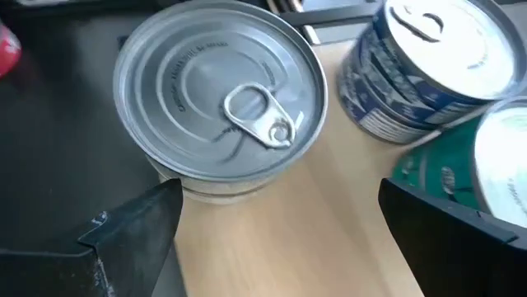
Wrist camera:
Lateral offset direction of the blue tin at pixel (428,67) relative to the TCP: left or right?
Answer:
right
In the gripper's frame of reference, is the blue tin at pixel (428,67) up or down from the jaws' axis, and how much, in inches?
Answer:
1.8 up
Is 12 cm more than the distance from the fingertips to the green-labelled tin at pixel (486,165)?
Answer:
yes
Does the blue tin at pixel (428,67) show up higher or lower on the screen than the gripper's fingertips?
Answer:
higher
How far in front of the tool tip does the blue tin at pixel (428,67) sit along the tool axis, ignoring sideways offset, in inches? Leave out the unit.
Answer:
1.7
